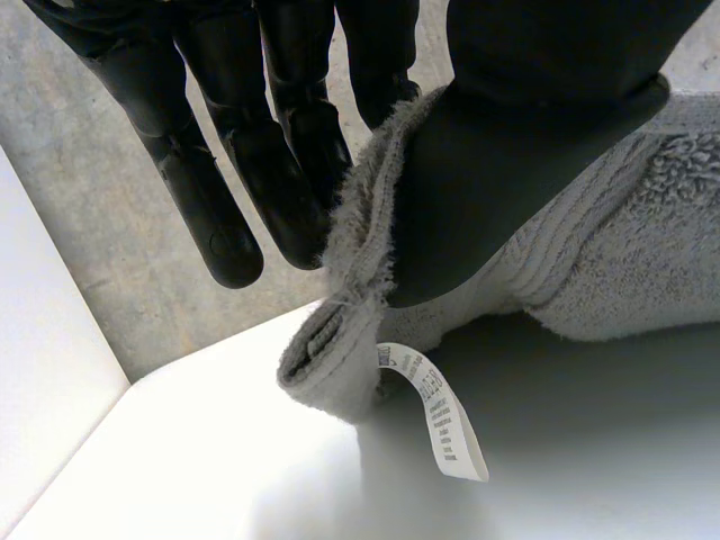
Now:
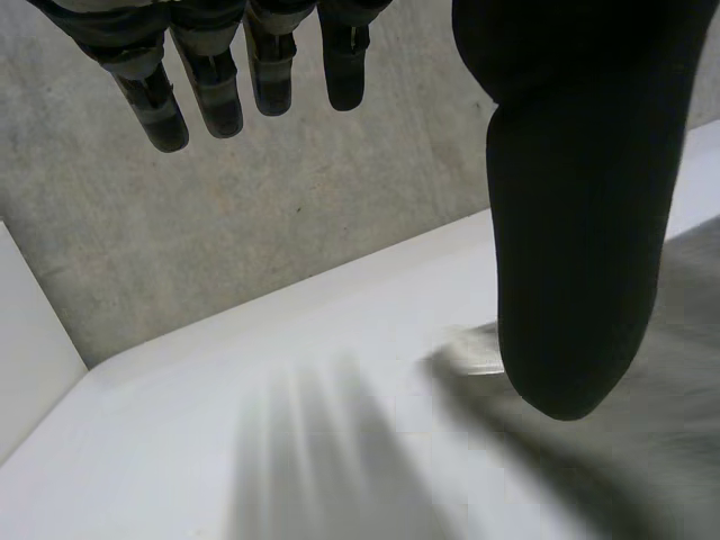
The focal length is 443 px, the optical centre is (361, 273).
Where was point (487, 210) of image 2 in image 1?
hidden
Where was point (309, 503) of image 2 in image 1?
[424, 509]
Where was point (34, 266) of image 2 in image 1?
[77, 278]
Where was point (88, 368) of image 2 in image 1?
[131, 382]
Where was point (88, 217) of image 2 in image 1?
[130, 227]
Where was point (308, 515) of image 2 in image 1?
[427, 522]
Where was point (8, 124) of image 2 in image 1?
[54, 136]
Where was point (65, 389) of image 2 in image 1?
[110, 404]
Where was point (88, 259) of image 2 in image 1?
[130, 270]
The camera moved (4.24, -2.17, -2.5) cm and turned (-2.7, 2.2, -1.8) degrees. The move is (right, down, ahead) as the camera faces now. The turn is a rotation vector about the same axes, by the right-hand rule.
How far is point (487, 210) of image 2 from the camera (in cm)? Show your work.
Same point in image 1: hidden, so can't triangulate
Estimated depth ≈ 68.9 cm
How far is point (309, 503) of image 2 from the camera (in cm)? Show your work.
Same point in image 1: (424, 509)
Lens distortion: small
With the camera's turn undone = (424, 509) rotated by (2.7, -2.2, 1.8) degrees = (399, 483)
Parallax in x = 399 - 309 = 90 px
Pixels from centre = 399 - 361 = 38 px
Depth = (focal length × move right - pixels from centre × move ahead) / parallax = (443 × 4.24 - 38 × (-2.5)) / 90 = (1878.32 - (-95)) / 90 = 1973.32 / 90 = 21.9 cm
